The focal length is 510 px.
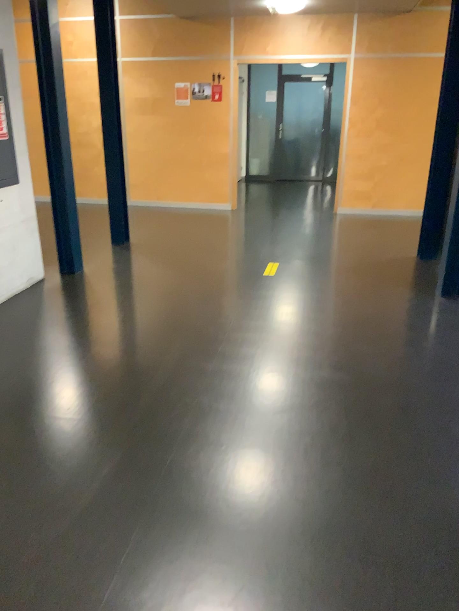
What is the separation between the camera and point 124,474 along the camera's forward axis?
2045 millimetres

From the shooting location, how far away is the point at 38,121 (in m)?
4.14

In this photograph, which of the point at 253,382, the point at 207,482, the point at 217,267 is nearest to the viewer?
the point at 207,482

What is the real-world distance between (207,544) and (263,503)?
0.27 m

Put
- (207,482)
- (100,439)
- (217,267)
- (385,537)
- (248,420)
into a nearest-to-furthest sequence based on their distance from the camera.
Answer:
(385,537), (207,482), (100,439), (248,420), (217,267)

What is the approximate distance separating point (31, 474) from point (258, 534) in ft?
3.09

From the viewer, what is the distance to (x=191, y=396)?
2631 mm

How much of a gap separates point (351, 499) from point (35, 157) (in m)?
3.61

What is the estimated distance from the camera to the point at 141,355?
3094 mm

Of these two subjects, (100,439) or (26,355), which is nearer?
(100,439)

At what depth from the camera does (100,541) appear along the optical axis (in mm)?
1717

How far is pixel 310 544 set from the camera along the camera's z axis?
1.72m

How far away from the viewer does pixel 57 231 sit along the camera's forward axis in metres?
4.47

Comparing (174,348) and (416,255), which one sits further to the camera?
(416,255)

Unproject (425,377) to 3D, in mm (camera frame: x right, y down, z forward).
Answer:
(1072, 427, 2760)

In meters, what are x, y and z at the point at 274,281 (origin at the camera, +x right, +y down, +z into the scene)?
(0.39, -0.15, 4.29)

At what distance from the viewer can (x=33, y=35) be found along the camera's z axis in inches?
155

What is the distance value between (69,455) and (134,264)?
8.68ft

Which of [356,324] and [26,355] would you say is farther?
[356,324]

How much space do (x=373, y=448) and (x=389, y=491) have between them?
0.27m

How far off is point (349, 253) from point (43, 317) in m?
2.92

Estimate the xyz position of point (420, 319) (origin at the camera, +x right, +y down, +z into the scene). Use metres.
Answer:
(1.34, 0.15, 3.52)

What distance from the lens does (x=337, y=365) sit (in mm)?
2994
